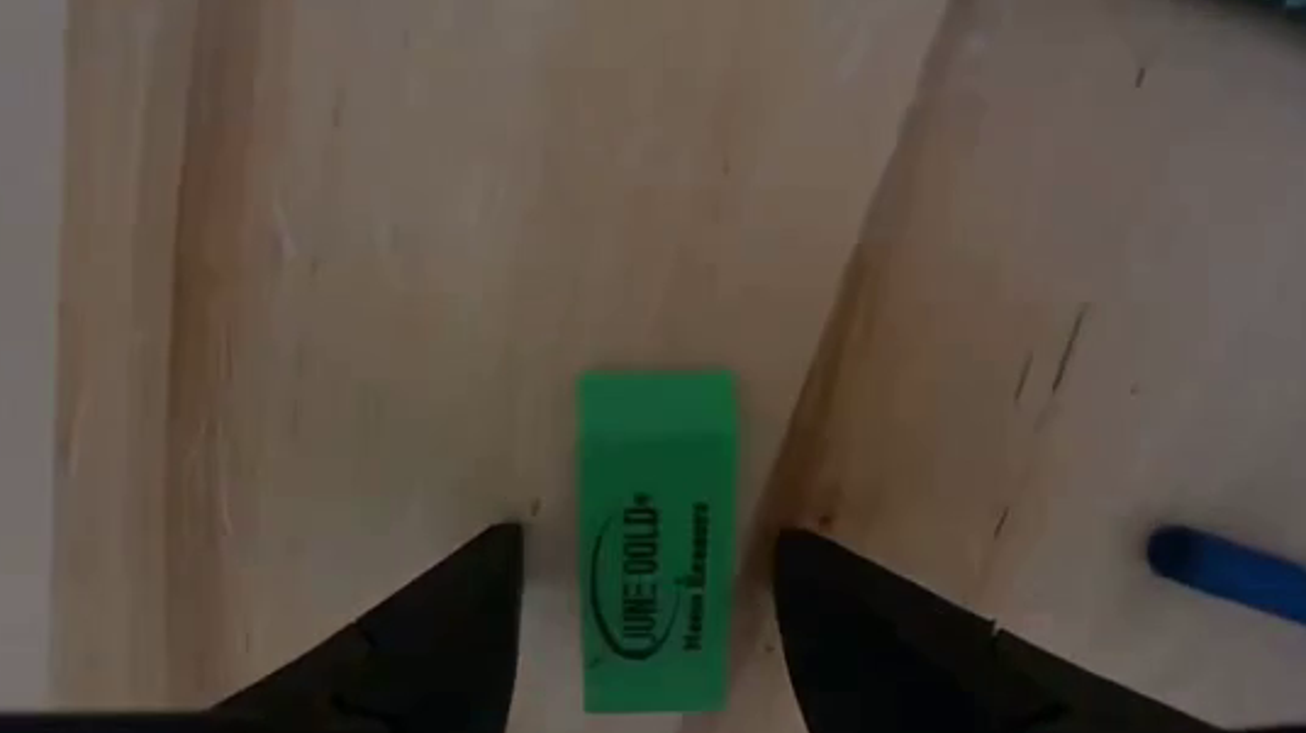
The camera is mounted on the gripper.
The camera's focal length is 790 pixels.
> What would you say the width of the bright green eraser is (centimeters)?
2.0 centimeters.
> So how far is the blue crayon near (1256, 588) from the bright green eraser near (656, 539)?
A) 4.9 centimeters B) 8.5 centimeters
B
